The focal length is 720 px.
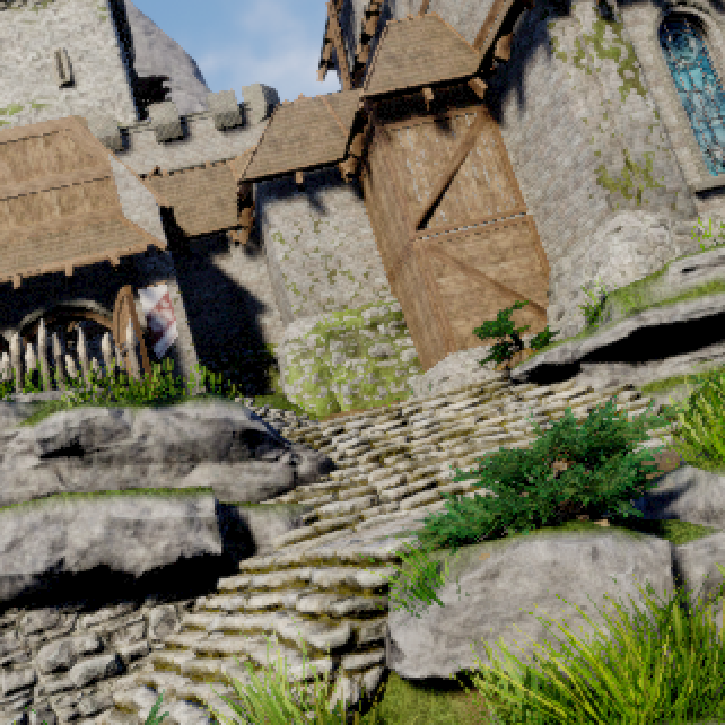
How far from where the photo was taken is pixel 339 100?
22784mm

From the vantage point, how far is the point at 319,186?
20.7 metres

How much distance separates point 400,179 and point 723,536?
44.6 ft

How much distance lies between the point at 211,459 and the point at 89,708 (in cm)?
392

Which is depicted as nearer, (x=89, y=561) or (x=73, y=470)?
(x=89, y=561)

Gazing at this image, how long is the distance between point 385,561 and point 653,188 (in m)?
11.5

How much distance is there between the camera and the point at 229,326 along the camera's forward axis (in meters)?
22.4

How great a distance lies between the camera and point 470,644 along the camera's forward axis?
5.54 m

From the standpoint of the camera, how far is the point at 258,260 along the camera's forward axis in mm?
22830

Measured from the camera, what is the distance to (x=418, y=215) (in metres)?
17.6

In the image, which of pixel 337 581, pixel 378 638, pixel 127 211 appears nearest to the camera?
pixel 378 638

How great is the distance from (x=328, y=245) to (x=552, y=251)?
6.08 metres

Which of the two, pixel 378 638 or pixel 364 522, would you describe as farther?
pixel 364 522

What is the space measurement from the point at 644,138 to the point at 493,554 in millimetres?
12418

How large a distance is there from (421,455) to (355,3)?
19990mm

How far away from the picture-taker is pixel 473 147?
18343 millimetres

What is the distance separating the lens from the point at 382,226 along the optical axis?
19.7 meters

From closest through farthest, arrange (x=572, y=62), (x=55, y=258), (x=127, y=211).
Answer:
1. (x=572, y=62)
2. (x=55, y=258)
3. (x=127, y=211)

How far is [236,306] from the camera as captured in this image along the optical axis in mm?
22608

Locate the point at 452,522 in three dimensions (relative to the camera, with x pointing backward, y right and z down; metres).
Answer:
(-5.90, 0.71, 1.31)

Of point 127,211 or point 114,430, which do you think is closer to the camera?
point 114,430

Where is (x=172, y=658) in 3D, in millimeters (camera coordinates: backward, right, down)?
(-9350, -2555, 3955)

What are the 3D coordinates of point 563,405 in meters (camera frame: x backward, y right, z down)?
(-13.52, 3.62, 0.81)
